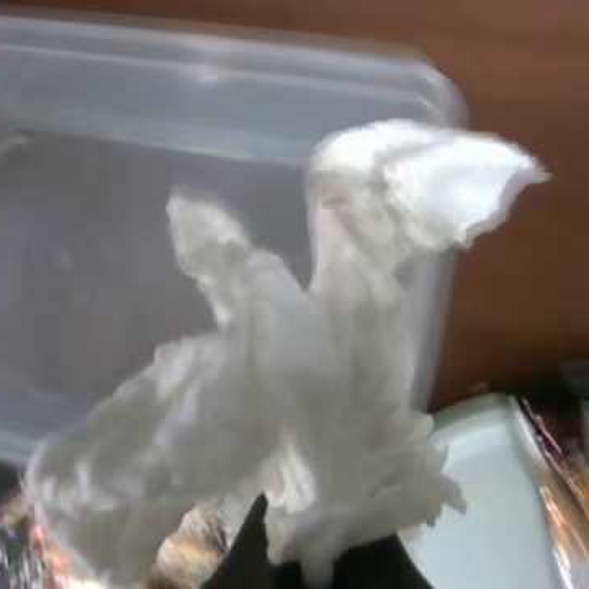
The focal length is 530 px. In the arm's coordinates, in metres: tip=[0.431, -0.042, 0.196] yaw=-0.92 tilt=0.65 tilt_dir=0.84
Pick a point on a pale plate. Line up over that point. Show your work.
Pale plate: pixel (483, 548)
Spot straight below the gripper: (372, 422)
Error right in the image ≈ 0.057 m
Error up in the image ≈ -0.064 m
Image right, in the arm's axes = (cos(yaw), sin(yaw)) = (cos(-0.92), sin(-0.92)) = (0.606, -0.796)
Image up, in the arm's axes = (-sin(yaw), cos(yaw)) = (0.796, 0.606)
Move = error right * image right + error up * image up = 0.057 * (0.606, -0.796) + (-0.064) * (0.796, 0.606) = (-0.016, -0.084) m
Target = tip + move = (0.431, -0.042) + (-0.016, -0.084) = (0.415, -0.126) m
Length of the move = sqrt((-0.016)^2 + (-0.084)^2) = 0.086 m
Lined up before moving (within 0.02 m)? 0.086 >= 0.02, so no
